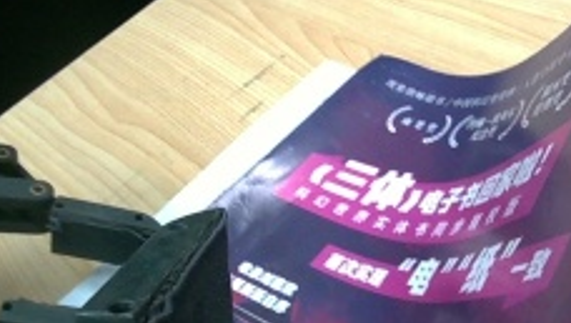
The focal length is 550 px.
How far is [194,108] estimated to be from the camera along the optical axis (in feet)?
1.03

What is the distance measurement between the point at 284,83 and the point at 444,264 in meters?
0.17

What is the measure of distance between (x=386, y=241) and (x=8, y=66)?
124.2cm

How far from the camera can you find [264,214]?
0.21 meters

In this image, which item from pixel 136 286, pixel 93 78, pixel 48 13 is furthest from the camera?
pixel 48 13

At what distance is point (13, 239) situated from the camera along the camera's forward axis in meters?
0.29

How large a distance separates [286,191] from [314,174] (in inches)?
0.49

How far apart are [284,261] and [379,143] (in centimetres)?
5.9

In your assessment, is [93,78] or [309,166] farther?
[93,78]

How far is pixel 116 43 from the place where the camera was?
39.9 cm

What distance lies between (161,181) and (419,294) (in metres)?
0.16

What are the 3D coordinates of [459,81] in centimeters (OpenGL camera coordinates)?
(7.0, 3.2, -21.3)

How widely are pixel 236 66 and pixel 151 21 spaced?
4.22 inches

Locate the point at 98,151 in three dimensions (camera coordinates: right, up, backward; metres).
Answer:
(-0.102, 0.005, -0.321)

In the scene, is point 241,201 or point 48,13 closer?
point 241,201

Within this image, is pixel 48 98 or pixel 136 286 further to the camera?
pixel 48 98

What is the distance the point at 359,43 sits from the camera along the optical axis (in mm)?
297

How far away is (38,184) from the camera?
21.0cm

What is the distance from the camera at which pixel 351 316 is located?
0.543 ft

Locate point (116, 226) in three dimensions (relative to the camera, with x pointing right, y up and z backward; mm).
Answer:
(-60, -24, -206)

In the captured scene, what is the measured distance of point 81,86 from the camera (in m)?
0.38

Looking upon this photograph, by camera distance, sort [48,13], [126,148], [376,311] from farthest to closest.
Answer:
1. [48,13]
2. [126,148]
3. [376,311]

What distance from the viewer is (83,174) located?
12.29 inches
